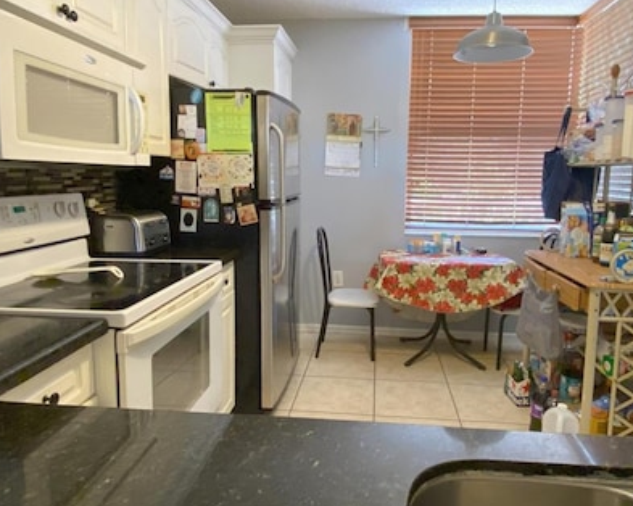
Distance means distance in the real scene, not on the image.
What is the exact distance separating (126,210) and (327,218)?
1661 millimetres

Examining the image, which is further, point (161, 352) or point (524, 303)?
point (524, 303)

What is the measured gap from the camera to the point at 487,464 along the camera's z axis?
2.34ft

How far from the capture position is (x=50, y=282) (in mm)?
1698

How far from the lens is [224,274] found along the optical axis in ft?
7.44

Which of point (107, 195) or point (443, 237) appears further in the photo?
point (443, 237)

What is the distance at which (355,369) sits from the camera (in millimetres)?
3293

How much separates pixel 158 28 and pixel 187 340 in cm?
143

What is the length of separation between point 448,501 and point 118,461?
0.46 m

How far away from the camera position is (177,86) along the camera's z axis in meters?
2.48

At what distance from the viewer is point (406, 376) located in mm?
3203

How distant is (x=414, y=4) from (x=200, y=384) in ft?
9.04

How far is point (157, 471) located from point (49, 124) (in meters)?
1.21

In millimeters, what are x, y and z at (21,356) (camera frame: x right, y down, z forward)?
(-625, 218, 1051)

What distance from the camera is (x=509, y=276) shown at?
3.12m

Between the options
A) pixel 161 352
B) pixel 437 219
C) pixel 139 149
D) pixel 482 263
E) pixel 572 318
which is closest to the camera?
pixel 161 352

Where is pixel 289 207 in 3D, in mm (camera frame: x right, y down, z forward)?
(-158, -267, 2821)

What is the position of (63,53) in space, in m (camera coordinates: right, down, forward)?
(-0.76, -0.60, 1.45)

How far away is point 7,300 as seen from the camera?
4.82 ft

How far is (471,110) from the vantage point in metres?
3.65

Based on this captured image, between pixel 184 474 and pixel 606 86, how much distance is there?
3.48 m

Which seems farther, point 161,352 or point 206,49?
point 206,49

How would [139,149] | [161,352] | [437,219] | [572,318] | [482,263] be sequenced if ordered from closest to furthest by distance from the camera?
1. [161,352]
2. [139,149]
3. [572,318]
4. [482,263]
5. [437,219]
